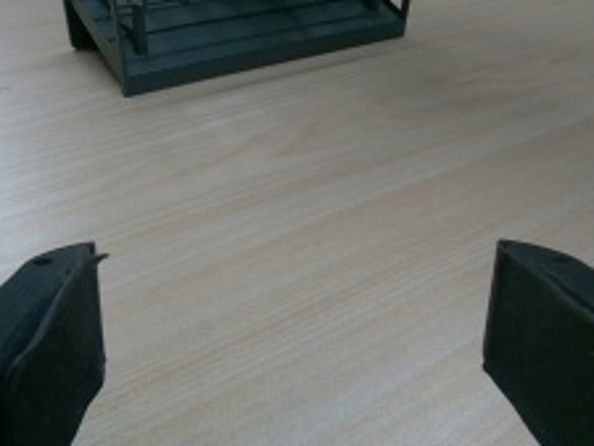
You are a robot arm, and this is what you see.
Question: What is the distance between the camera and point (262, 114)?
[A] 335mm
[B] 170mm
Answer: A

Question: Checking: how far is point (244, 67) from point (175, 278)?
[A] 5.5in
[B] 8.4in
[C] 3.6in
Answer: B

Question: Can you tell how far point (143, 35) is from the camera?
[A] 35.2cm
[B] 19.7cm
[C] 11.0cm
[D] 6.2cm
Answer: A

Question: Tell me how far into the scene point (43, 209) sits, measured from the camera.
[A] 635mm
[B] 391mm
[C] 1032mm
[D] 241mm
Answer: D

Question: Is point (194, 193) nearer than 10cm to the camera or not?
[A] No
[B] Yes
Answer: A

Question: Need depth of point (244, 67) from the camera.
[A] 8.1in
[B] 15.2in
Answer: B

